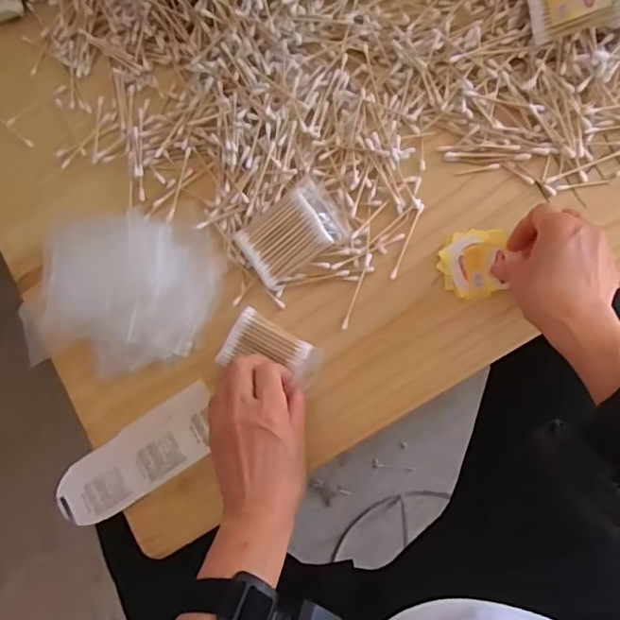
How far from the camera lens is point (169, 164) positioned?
0.513 metres

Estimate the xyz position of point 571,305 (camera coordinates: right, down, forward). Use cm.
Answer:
(16.6, -0.3, 34.1)

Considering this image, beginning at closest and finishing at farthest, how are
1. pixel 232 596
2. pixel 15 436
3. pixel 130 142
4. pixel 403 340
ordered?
pixel 232 596 → pixel 403 340 → pixel 130 142 → pixel 15 436

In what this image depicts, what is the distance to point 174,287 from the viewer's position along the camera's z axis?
471 millimetres

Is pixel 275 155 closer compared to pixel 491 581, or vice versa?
pixel 491 581

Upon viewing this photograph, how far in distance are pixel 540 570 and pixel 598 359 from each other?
180 mm

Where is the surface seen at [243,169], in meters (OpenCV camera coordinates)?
(-0.061, -0.128, 0.489)

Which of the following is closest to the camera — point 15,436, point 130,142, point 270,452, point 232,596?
point 232,596

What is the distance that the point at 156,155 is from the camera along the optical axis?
0.508 m

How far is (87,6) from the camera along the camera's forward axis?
53.0 centimetres

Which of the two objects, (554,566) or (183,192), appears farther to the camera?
(183,192)

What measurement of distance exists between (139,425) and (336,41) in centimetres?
39.4

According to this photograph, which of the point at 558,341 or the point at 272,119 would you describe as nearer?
the point at 558,341

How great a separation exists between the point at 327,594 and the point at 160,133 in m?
0.433

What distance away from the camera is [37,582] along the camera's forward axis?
1.032 metres

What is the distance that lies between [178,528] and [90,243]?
269 millimetres

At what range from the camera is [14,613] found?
1013mm

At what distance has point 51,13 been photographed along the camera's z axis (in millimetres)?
539

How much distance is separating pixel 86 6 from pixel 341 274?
37.1 centimetres

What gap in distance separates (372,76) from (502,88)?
0.373ft

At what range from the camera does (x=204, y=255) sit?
495 mm

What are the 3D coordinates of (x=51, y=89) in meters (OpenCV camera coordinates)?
(-0.257, -0.219, 0.533)

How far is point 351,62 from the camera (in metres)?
0.490
